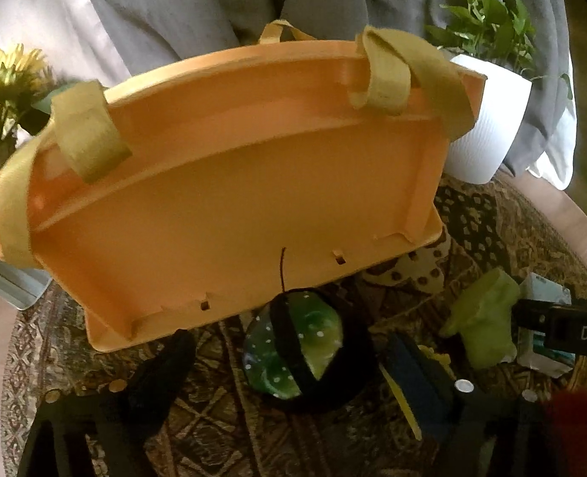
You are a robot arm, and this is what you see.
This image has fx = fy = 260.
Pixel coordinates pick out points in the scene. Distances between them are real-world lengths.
### Straight-line distance, the point at column 148, row 448 to the point at column 296, row 421?
About 9.4 cm.

### Tell me which of the point at column 148, row 448 and the point at column 169, row 382 sits nearer to the lens.
The point at column 169, row 382.

### Depth reading at the point at column 219, row 423?
About 11.6 cm.

### Okay, the point at column 296, row 421 versus the point at column 403, row 236: which one's closer to the camera?
The point at column 296, row 421.

### distance the point at column 209, row 433 and the point at column 219, row 423
About 0.9 cm.

### the depth at the point at column 209, row 433?
About 11.2 cm.

### the depth at the point at column 337, row 353?
About 9.3 cm.

